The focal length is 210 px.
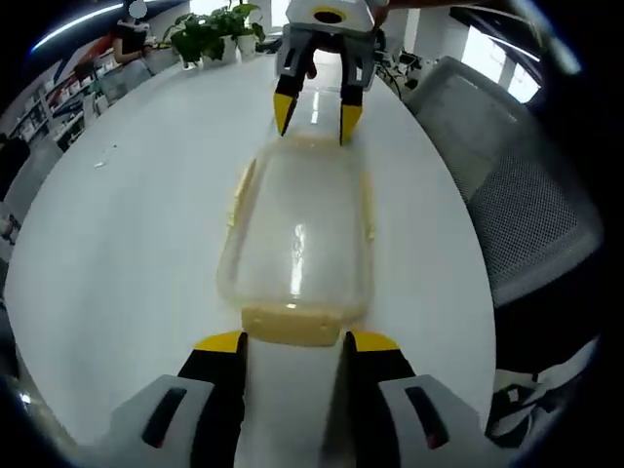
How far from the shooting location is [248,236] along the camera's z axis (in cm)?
16.0

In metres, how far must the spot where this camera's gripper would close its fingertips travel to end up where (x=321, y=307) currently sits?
0.017

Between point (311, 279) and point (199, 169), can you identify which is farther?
point (199, 169)

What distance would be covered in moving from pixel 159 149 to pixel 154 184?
0.286 ft

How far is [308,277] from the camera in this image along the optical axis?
145mm

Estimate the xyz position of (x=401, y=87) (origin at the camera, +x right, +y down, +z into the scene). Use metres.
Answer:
(1.648, -2.558, 2.576)

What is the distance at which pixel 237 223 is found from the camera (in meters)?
0.166

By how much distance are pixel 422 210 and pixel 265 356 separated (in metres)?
0.189

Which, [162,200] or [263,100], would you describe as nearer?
[162,200]

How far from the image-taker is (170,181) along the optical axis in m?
0.194

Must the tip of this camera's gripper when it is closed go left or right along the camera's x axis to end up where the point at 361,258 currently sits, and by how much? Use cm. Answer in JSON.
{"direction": "right", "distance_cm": 4.5}

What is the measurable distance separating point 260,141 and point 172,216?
0.444 feet

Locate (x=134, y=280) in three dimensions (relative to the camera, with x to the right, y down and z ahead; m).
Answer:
(-0.153, 0.039, 0.134)

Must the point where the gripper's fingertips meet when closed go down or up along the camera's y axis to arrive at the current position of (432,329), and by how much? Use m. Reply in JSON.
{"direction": "down", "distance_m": 0.020}

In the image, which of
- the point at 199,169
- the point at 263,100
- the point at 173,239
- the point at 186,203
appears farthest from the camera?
the point at 263,100

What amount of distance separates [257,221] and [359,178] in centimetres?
10.9

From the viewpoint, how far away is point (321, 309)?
0.437 feet

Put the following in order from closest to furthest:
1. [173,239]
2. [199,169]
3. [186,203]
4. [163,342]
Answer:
[163,342]
[173,239]
[186,203]
[199,169]

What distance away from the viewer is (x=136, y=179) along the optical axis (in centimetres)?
19.9

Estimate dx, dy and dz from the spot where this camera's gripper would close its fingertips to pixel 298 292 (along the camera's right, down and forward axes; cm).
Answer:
(-0.2, -1.2, 1.5)

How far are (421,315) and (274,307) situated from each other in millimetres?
109

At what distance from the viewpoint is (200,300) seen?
5.19 inches

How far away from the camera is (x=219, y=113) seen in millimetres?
278

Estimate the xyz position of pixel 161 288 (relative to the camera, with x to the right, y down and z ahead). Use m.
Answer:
(-0.117, 0.042, 0.134)

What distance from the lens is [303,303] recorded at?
0.443ft

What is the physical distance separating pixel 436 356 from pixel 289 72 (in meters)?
0.286

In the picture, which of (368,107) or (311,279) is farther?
(368,107)
